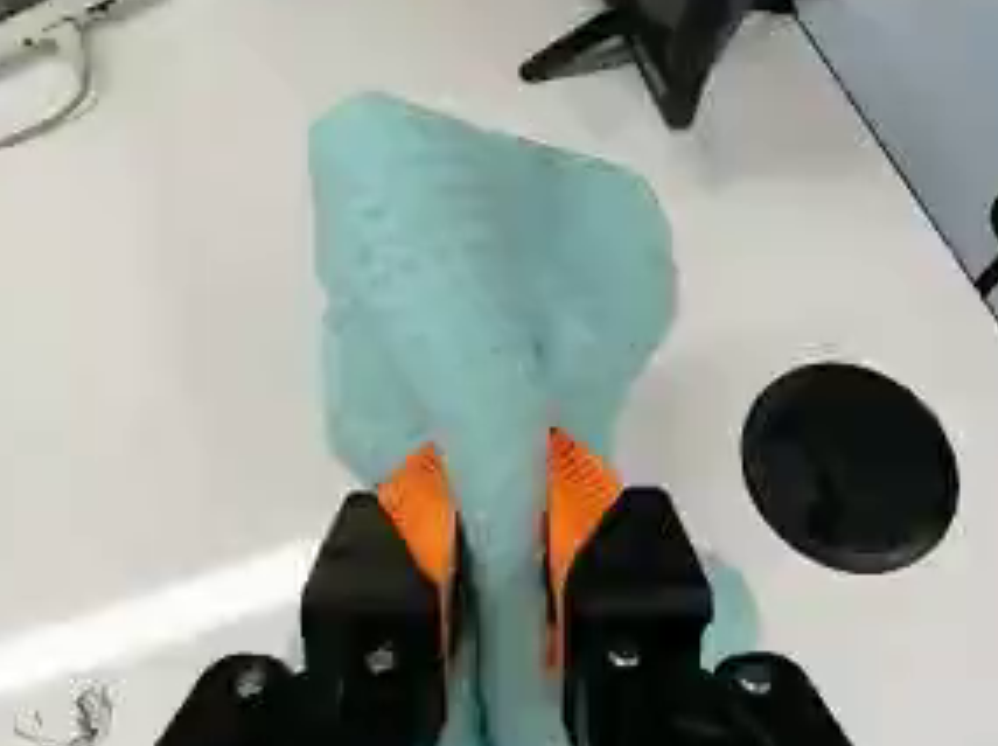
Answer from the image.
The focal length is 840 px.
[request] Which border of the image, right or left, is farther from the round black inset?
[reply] Left.
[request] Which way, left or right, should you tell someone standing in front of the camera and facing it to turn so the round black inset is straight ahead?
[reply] Left.
